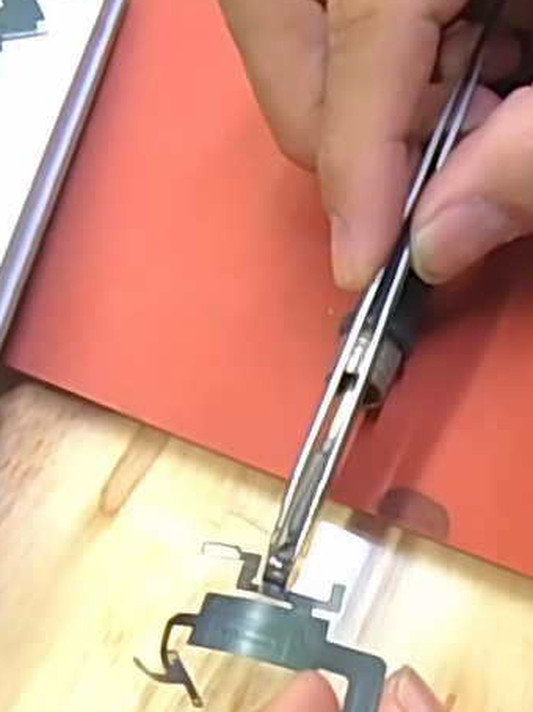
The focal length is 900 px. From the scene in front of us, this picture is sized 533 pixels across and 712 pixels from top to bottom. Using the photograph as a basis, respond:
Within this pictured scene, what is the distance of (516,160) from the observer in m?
0.150

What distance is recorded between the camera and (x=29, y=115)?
20.1 cm

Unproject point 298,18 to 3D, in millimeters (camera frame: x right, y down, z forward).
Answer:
(6, -60, 159)

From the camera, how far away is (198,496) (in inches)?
6.75

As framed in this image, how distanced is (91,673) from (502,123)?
116mm

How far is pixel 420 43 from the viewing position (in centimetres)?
14.4

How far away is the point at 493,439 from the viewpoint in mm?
175

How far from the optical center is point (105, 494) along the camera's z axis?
0.558ft

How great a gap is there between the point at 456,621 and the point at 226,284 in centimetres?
7.9

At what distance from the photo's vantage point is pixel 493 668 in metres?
0.160

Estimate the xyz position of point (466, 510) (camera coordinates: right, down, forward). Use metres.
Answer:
(0.036, 0.028, 0.166)

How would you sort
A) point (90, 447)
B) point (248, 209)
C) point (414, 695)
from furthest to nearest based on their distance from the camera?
1. point (248, 209)
2. point (90, 447)
3. point (414, 695)

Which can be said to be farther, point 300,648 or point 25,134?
point 25,134

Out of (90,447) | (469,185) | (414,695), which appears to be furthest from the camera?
(90,447)

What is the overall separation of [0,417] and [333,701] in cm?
8.7

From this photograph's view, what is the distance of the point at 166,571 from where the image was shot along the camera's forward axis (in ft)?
0.536

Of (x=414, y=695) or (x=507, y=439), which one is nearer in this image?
(x=414, y=695)

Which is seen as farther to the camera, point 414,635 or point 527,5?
point 527,5

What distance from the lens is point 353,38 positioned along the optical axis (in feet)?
0.477

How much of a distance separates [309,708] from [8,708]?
0.057 m

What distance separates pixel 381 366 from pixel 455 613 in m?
0.046

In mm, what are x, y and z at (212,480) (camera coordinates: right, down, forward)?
(-11, 24, 173)
